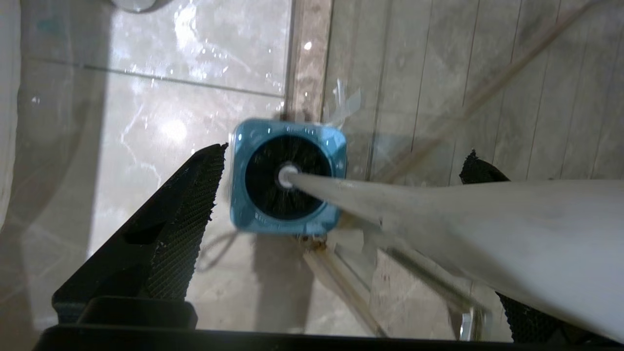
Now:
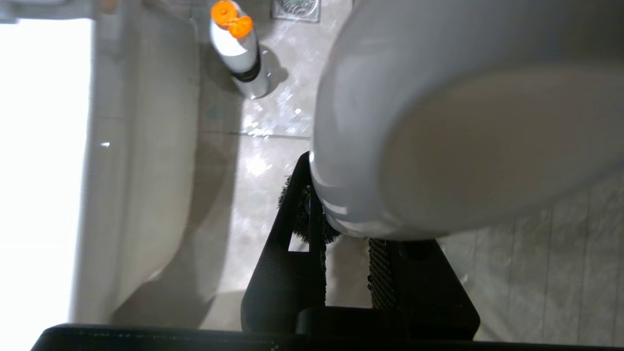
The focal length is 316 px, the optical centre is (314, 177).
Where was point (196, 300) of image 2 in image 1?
[30, 338]
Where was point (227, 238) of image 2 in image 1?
[87, 240]
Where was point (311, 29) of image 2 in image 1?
out of view
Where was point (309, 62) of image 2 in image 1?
out of view
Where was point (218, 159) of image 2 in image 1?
[67, 110]
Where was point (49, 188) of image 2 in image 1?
out of view
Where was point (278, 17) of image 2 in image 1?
out of view
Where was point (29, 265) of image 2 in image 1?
out of view
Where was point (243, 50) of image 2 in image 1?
out of view
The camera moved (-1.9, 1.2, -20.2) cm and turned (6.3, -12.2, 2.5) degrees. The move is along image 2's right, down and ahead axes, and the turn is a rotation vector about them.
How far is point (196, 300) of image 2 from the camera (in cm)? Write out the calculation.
In image 1: (30, 338)
Lens distortion: small
Corrected for the turn = (30, 338) rotated by (-6.3, 12.2, -2.5) degrees = (128, 366)
Shift in x = 128 - 196 = -68 px
Pixels from centre = 128 - 314 = -186 px
Depth = (focal length * move right - pixels from centre * move ahead) / shift = (316 * (-1.9) - (-186) * (-20.2)) / (-68) = (-600.4 - 3757.2) / (-68) = -4357.6 / (-68) = 64.1 cm
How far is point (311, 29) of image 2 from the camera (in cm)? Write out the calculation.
In image 1: out of view, so can't triangulate
Estimated depth ≈ 63.4 cm
